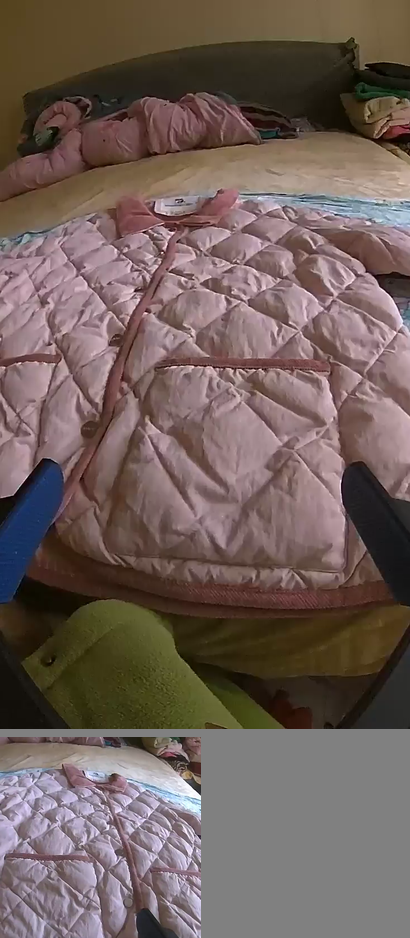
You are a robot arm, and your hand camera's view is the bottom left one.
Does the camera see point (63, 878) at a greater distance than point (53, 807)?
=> nope
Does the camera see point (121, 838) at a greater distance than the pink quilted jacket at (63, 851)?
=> yep
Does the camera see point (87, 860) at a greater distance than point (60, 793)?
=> nope
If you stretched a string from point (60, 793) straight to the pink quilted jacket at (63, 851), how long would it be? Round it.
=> 24 cm
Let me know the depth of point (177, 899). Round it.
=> 26 cm
